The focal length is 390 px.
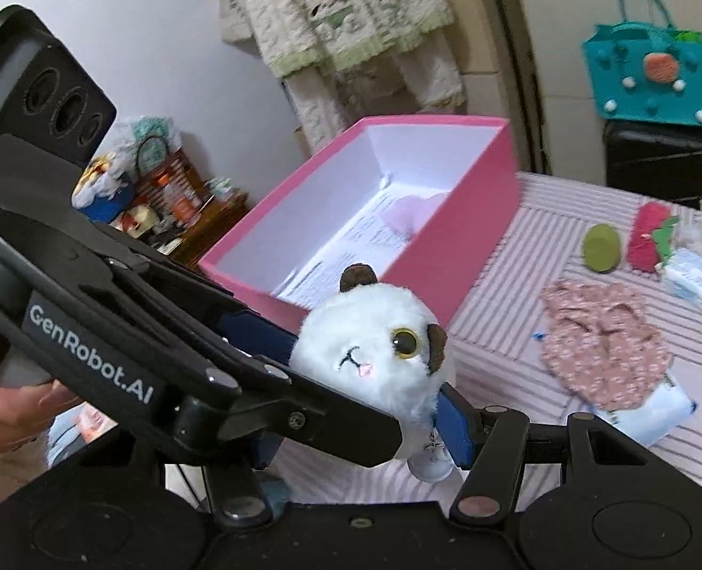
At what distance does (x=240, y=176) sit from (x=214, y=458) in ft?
5.099

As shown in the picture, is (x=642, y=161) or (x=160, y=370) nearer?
(x=160, y=370)

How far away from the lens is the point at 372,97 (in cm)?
141.0

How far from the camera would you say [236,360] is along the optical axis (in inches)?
3.54

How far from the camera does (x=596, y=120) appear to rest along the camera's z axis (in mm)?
878

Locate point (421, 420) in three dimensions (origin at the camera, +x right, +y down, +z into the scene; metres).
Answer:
(0.025, 0.047, 0.132)

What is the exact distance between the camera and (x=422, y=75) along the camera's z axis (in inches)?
44.92

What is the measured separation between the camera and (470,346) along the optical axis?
324 mm

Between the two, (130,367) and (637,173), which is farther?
(637,173)

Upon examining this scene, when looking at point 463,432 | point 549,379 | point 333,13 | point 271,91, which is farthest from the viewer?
point 271,91

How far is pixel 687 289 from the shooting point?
0.254m

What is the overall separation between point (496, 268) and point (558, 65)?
2.758ft

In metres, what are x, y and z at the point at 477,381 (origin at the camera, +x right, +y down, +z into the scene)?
(0.100, 0.076, 0.299)

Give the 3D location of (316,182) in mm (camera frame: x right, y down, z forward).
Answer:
(-41, -121, 460)

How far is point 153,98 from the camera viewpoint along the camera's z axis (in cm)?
117.0

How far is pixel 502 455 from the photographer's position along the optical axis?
0.071 metres

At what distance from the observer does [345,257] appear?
46.7cm

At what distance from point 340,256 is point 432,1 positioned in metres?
0.898

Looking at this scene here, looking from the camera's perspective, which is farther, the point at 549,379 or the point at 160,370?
the point at 549,379

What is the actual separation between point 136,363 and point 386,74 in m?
1.461

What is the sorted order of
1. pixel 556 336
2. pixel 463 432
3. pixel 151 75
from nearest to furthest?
pixel 463 432, pixel 556 336, pixel 151 75

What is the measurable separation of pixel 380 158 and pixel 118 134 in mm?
1052

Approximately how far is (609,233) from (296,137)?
1.390m
